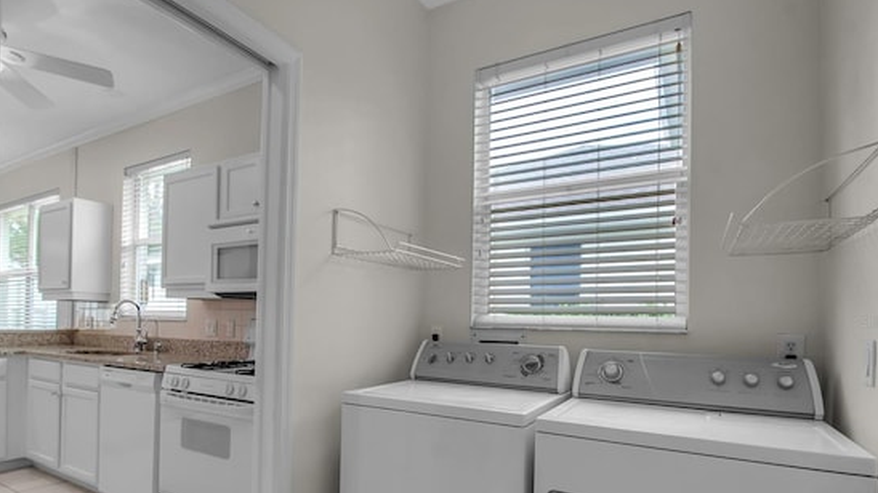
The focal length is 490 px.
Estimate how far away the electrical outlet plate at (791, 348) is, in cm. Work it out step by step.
Edge pixels: (777, 346), (805, 346)
True size ≈ 10.2 cm
Size in the image = 805 - 777 = 28 px
Distance from the camera = focal length * true size / size in the image = 490 * 10.2 / 28 = 178.5 cm
